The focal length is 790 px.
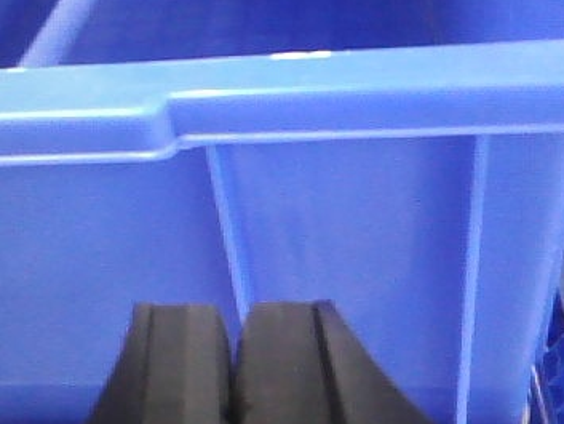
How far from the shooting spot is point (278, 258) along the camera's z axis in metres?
0.233

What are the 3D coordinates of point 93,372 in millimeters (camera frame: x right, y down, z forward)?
(-65, 55, 273)

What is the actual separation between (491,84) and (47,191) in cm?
11.9

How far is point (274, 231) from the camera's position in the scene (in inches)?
8.87

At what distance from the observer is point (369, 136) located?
19.0 cm

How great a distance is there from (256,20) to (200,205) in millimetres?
360

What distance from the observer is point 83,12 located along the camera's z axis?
1.946 feet

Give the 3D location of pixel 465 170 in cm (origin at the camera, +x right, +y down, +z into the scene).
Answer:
(4.7, -1.1, 20.5)

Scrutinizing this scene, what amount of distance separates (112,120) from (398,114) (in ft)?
0.222

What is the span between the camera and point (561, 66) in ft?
0.591

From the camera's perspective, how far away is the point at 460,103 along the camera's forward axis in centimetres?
18.2

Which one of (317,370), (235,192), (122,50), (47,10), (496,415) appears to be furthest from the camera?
(47,10)

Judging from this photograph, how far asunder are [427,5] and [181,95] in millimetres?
383

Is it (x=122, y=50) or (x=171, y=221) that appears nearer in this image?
(x=171, y=221)

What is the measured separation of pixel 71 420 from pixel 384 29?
0.335 meters

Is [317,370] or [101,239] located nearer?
[317,370]

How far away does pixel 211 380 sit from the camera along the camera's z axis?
0.304 feet

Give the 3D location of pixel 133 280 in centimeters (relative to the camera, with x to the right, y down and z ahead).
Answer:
(-4.5, 2.1, 24.1)

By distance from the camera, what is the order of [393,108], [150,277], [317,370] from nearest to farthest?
1. [317,370]
2. [393,108]
3. [150,277]

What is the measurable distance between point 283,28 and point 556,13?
33.2cm

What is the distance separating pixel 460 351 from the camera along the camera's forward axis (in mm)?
252

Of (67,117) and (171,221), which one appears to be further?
(171,221)

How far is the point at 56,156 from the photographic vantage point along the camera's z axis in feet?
0.632
